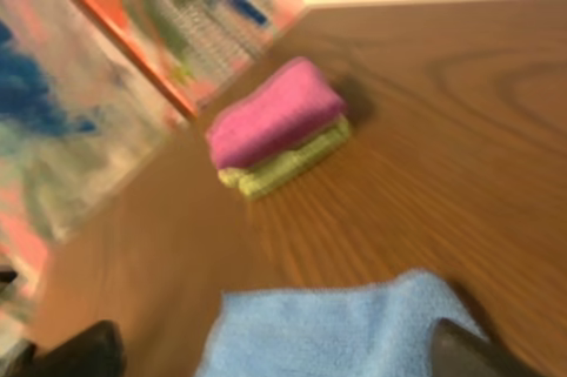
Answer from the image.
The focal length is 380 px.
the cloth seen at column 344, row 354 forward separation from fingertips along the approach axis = 11.3 cm
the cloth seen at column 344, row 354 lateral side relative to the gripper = right
